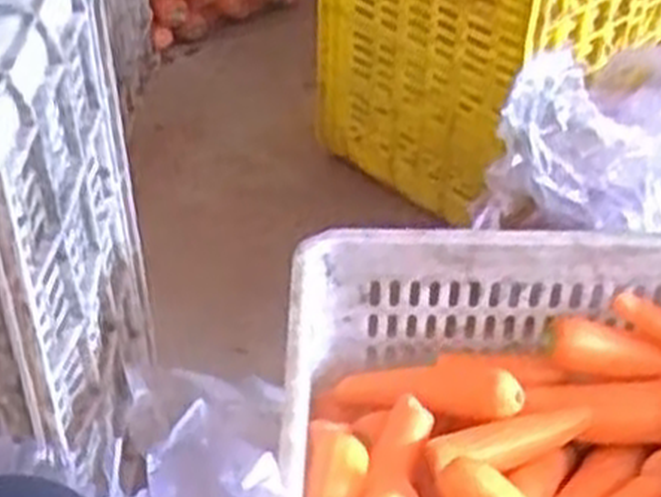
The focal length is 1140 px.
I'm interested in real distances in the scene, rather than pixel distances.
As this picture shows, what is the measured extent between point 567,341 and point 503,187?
256mm

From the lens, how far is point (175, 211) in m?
1.489

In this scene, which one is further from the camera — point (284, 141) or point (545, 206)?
point (284, 141)

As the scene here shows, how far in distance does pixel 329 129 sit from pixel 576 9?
37.0 centimetres

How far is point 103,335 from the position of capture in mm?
904

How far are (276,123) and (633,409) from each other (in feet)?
2.331

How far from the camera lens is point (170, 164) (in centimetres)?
152.3

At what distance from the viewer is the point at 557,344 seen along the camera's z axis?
3.201ft

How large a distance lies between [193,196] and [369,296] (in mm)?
574

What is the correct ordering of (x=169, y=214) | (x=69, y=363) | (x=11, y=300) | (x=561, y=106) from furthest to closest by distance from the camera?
(x=169, y=214) → (x=561, y=106) → (x=69, y=363) → (x=11, y=300)

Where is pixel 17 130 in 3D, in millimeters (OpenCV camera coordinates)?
(-195, -74, 700)

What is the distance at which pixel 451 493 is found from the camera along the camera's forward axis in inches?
32.46

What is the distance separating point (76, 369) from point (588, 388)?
425 mm

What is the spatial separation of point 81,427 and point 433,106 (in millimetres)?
649

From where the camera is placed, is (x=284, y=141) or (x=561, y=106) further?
(x=284, y=141)

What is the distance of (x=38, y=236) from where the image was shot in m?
0.738

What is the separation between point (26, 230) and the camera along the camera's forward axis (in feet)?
2.353

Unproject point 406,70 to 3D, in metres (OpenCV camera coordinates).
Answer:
(0.083, -0.198, 1.309)

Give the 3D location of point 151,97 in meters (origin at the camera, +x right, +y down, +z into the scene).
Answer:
(-0.248, -0.208, 1.575)

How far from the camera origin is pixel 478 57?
1275mm

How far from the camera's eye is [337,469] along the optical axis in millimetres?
856

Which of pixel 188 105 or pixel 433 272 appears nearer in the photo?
pixel 433 272

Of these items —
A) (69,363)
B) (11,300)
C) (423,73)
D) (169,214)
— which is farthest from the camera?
(169,214)
